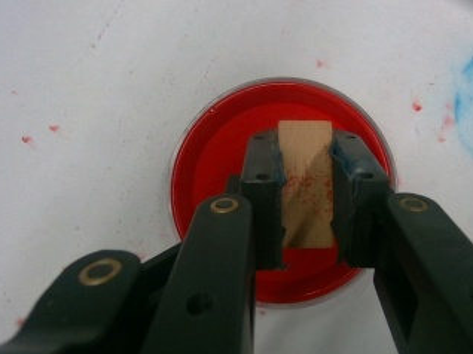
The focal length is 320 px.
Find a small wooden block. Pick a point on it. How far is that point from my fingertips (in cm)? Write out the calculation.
Where the fingertips would meet: pixel (300, 164), depth ≈ 10.8 cm
Small wooden block: pixel (304, 134), depth ≈ 10.0 cm
Forward = object depth - fingertip depth = 10.0 - 10.8 = -0.8 cm
Right of the fingertips ≈ 0.1 cm
Down from the fingertips ≈ -0.9 cm
Straight-line distance = √(forward² + right² + down²) = √((-0.8)² + 0.1² + (-0.9)²) = 1.2 cm
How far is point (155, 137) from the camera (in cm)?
12.7
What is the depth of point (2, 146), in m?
0.13
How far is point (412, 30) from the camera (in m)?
0.13
